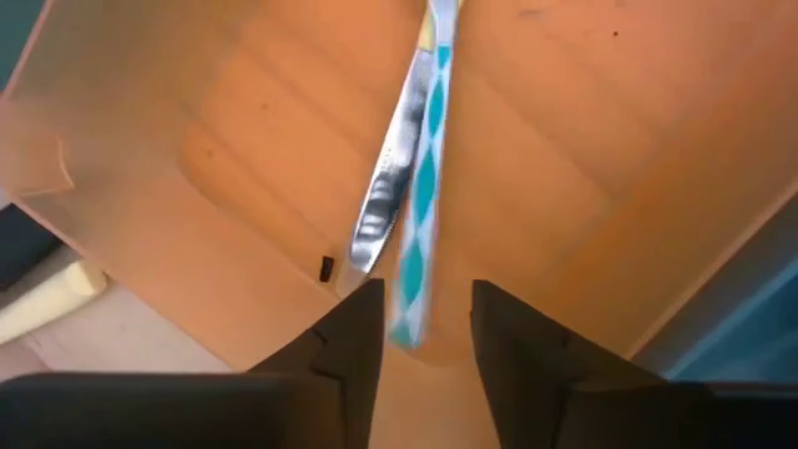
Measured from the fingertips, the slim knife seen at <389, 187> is 0.072 m away.
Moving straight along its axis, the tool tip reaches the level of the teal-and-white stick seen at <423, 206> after 0.062 m.
